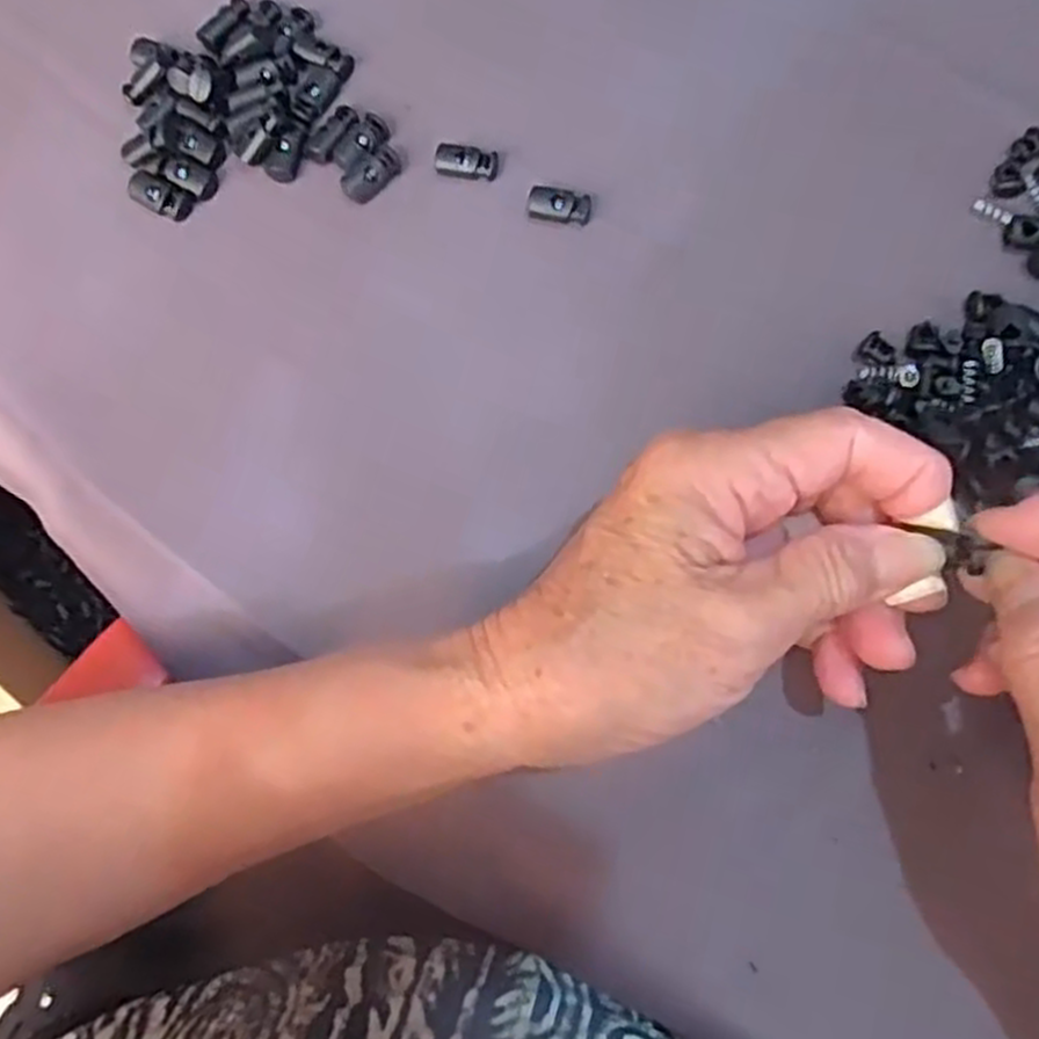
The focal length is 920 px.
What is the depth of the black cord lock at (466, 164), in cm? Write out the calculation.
Opposite edges: (434, 157), (498, 167)
Physical span ≈ 2.2 cm
Span in pixels = sqrt((498 - 434)^2 + (167 - 157)^2) = 65 px
Depth = focal length * physical span / span in pixels = 920 * 2.2 / 65 = 31.1 cm
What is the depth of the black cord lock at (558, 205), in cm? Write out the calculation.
Opposite edges: (527, 200), (591, 210)
Physical span ≈ 2.2 cm
Span in pixels = sqrt((591 - 527)^2 + (210 - 200)^2) = 65 px
Depth = focal length * physical span / span in pixels = 920 * 2.2 / 65 = 31.1 cm
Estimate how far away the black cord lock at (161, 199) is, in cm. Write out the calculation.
Opposite edges: (129, 181), (191, 212)
Physical span ≈ 2.4 cm
Span in pixels = sqrt((191 - 129)^2 + (212 - 181)^2) = 69 px
Depth = focal length * physical span / span in pixels = 920 * 2.4 / 69 = 32.0 cm
